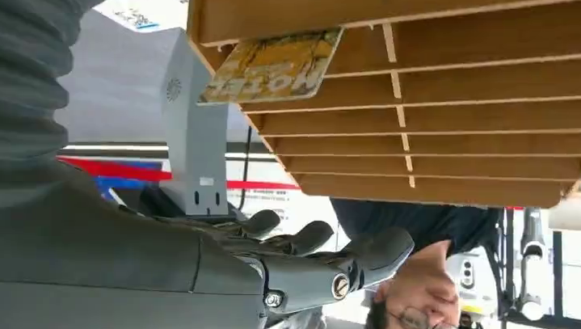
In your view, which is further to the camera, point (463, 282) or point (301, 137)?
point (463, 282)

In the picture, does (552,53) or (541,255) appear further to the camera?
(541,255)

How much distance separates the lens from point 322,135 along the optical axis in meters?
0.23

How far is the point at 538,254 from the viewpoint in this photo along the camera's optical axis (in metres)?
1.68

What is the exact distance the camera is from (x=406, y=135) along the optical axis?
0.21m

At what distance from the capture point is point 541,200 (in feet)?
0.74

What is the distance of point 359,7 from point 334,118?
8.6 cm

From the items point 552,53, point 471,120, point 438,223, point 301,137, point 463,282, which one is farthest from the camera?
point 463,282

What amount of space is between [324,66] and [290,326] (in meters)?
3.50

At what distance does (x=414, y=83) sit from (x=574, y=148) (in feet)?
0.31

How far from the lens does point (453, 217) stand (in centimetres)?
85.6

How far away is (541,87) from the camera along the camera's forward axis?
0.15m

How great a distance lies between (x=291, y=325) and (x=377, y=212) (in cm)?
285.8

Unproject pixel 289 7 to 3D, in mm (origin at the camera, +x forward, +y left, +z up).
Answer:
(161, 0, 73)

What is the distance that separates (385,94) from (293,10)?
65 millimetres

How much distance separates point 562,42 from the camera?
13.3 cm

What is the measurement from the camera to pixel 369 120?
21.3cm

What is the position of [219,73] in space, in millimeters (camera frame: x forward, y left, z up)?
(157, 32, 41)

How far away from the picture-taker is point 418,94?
0.18 m

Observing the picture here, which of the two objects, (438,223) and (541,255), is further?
(541,255)

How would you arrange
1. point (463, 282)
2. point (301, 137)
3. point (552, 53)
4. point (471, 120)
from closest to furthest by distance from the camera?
point (552, 53) → point (471, 120) → point (301, 137) → point (463, 282)

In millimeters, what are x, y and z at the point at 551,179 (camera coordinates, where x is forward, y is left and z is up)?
(205, -158, -9)

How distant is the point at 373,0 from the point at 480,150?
115mm
